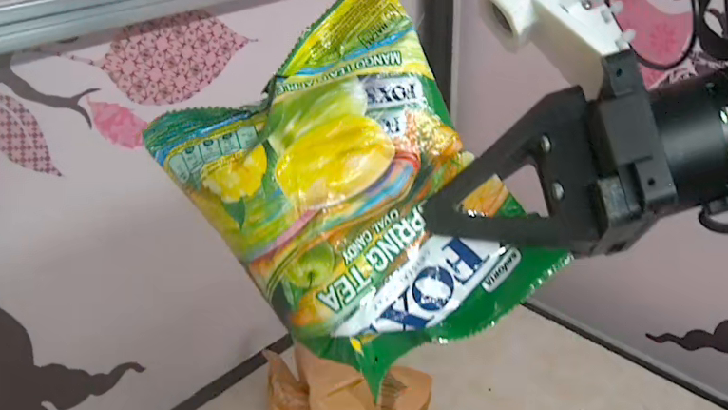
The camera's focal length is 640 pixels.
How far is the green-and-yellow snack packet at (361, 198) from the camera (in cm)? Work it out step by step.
True span ≈ 13.8 cm
Edge pixels: (276, 75), (457, 338)
Span in pixels = sqrt((457 - 276)^2 + (338 - 75)^2) = 319 px
Distance from the camera = focal length * true span / span in pixels = 640 * 13.8 / 319 = 27.7 cm
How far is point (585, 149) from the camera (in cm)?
28.2
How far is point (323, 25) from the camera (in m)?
0.288
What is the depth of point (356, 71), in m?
0.282
